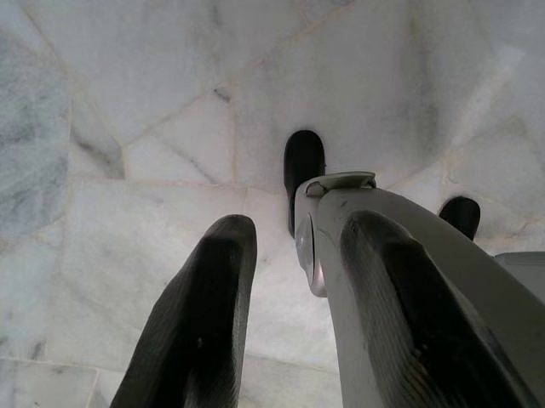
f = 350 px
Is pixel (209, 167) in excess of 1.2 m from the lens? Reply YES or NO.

NO.

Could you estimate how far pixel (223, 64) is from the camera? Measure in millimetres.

About 604 mm.

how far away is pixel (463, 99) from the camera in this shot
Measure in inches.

About 24 in.

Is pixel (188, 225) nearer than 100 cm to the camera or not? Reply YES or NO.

YES.

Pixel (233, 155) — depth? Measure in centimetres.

About 63 cm.

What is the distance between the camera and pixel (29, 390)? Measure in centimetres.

About 71 cm.

